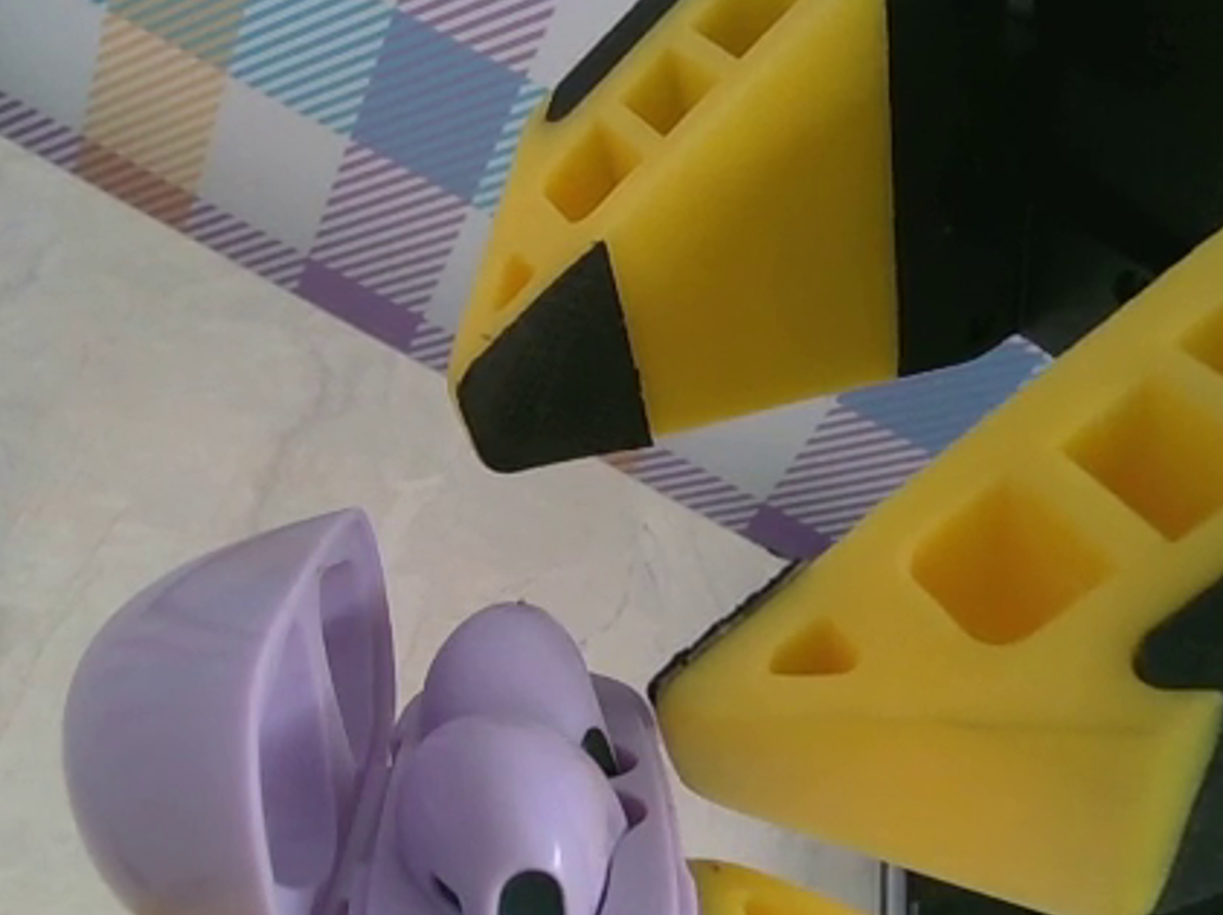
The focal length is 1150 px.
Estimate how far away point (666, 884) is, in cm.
6.5
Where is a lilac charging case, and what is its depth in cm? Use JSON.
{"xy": [233, 736], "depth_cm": 5.9}
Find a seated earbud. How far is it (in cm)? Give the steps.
Position in the image: (512, 817)
Endpoints: (395, 798), (608, 867)
Size in pixels = √((608 - 395)² + (867 - 798)²) = 224 px
Physical size ≈ 1.3 cm
Distance = focal length × physical size / size in pixels = 1150 × 1.3 / 224 = 6.7 cm
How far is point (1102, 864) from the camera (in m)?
0.083
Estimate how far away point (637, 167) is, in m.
0.116
